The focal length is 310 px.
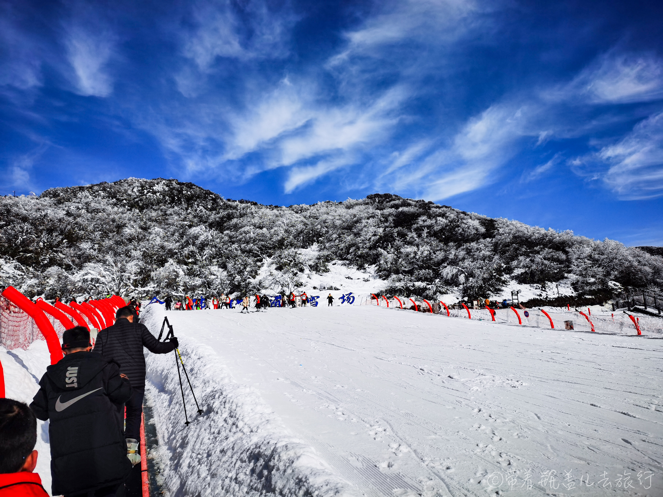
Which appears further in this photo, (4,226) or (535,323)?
(4,226)

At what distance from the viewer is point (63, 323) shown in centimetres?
640

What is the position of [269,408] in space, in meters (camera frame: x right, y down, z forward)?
(-0.97, 2.52, 4.88)

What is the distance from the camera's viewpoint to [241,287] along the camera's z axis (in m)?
38.6

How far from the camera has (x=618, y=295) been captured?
88.0 feet

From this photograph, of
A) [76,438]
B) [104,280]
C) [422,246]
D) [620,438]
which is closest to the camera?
[76,438]

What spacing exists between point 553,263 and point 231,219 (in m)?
47.8

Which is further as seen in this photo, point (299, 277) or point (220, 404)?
point (299, 277)

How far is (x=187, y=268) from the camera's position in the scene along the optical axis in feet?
136

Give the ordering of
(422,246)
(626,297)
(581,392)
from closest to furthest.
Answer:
(581,392) → (626,297) → (422,246)

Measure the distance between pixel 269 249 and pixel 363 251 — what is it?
1419cm

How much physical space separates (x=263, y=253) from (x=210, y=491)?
43.4 metres

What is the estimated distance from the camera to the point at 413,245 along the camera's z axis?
45688 mm

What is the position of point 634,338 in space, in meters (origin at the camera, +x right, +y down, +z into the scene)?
(11.41, 3.40, 11.67)

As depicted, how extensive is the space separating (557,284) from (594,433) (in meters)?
33.8

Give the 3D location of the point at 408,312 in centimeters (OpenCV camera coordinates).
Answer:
(540, 450, 2181)

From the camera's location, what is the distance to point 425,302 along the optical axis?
27719mm

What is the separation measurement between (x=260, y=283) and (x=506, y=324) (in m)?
28.9

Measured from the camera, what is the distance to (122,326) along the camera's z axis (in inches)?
171

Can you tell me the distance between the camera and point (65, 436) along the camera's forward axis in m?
2.41

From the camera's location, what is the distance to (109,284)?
36.1 meters

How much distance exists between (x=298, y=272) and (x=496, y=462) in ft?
126
